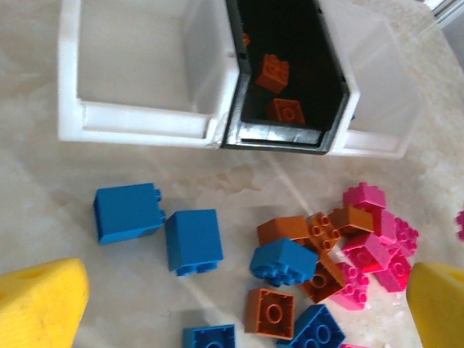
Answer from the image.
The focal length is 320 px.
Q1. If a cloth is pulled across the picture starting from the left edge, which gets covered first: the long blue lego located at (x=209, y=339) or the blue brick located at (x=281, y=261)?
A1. the long blue lego

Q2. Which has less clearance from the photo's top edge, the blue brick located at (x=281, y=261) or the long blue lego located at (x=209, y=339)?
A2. the blue brick

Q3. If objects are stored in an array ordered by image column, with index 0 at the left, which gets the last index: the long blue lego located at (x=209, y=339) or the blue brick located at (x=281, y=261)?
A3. the blue brick

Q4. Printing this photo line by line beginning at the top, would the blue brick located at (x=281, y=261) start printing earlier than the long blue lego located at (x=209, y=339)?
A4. yes

